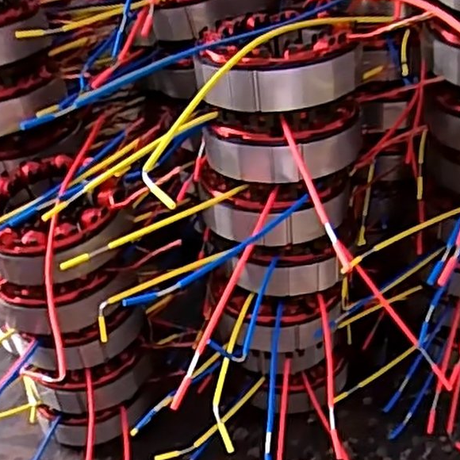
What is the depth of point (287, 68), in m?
0.314
